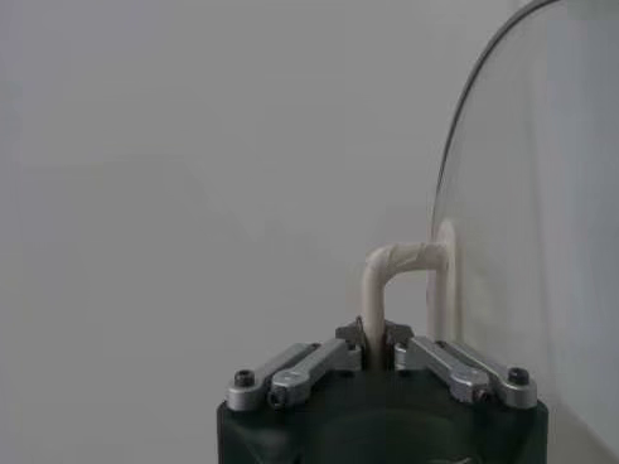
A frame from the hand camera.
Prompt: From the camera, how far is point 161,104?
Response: roughly 579 millimeters

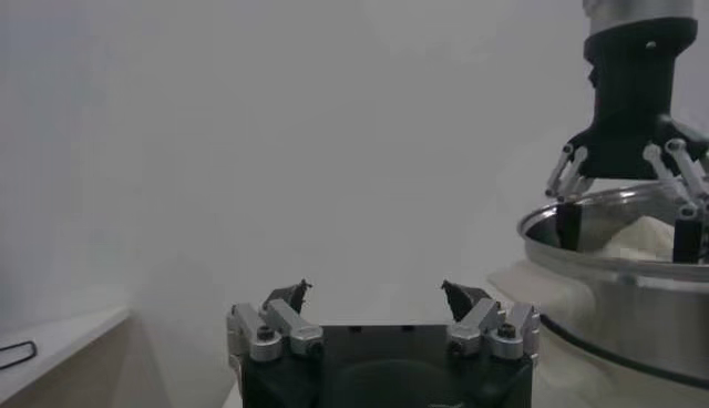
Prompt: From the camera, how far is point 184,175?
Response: roughly 631 millimeters

